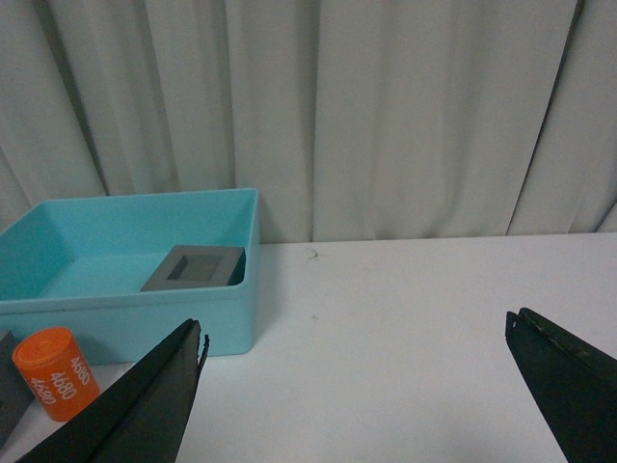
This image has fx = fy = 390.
**How far is the surface at column 364, row 372 located from the surface at column 298, row 38? In centimetres, please. A rough figure will do.**
40cm

**Seen from the camera, which is farther off, the surface at column 364, row 372 or the surface at column 579, row 130?**
the surface at column 579, row 130

**In the actual world, the surface at column 468, row 230 is how far from the surface at column 112, row 177? In centimetres, please. A rough figure will do.**
57cm

**Depth estimate for the surface at column 112, row 177, please. In centimetres, please. A rough figure will do.**
57cm

**So how far away from us is the surface at column 409, row 254 in this picture? In centimetres, please. A rough figure will do.**
60cm

